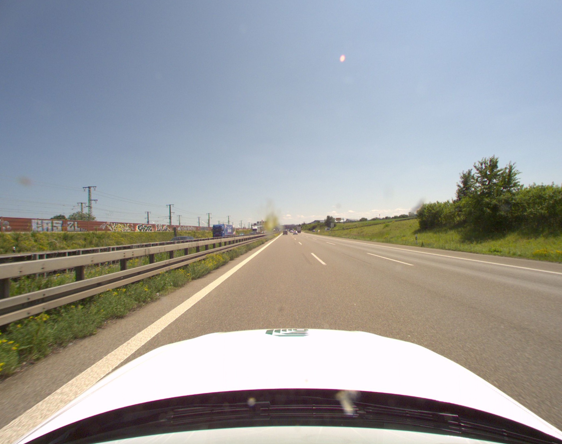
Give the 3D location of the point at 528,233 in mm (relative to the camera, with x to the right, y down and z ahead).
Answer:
(21079, 949, 22128)

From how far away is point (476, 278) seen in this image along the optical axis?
25.7ft

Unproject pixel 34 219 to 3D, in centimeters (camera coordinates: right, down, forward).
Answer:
(-3719, -32, 3978)

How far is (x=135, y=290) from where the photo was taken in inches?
225

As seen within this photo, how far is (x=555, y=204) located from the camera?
21.7 metres

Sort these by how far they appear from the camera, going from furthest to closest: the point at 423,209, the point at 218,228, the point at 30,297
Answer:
1. the point at 218,228
2. the point at 423,209
3. the point at 30,297

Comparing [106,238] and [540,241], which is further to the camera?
[106,238]

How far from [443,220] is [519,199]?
16.6 metres

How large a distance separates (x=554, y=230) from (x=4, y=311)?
30.6m

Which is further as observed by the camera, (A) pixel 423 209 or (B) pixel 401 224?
(B) pixel 401 224

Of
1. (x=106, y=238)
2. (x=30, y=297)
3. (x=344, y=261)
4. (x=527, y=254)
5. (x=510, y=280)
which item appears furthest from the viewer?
(x=106, y=238)

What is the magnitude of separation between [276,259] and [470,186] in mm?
32965

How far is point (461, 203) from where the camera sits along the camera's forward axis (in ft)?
106

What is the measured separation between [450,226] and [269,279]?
1405 inches

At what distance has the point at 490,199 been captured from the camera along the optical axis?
1022 inches

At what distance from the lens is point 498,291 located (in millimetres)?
6220

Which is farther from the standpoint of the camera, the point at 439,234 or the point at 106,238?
the point at 106,238

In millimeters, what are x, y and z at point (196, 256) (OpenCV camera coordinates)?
(-3353, 1346, 10335)

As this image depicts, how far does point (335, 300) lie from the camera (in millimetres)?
5584

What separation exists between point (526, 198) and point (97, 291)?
101 feet

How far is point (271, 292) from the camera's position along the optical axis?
6415 mm

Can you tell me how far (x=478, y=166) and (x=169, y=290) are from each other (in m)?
32.9

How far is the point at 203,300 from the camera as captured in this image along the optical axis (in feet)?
19.0
